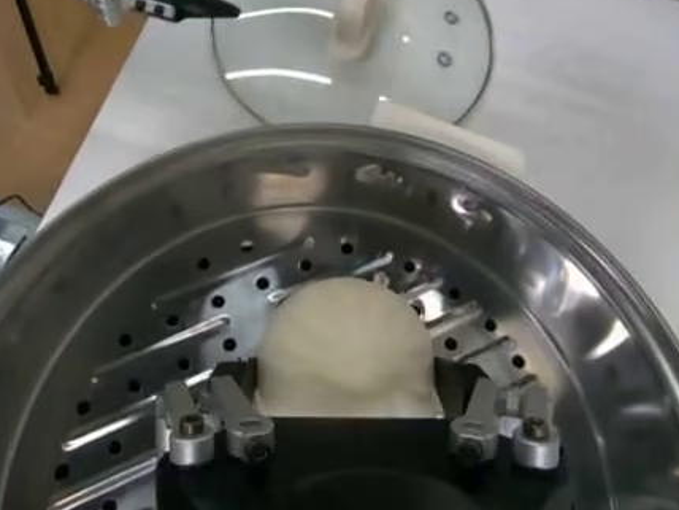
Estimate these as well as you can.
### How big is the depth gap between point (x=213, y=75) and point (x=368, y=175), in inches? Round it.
9

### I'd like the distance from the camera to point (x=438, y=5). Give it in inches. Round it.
21

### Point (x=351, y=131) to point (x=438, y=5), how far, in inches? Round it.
14

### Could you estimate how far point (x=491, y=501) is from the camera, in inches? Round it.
5

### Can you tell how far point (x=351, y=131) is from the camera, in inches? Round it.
9

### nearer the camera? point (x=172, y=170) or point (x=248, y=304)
point (x=172, y=170)

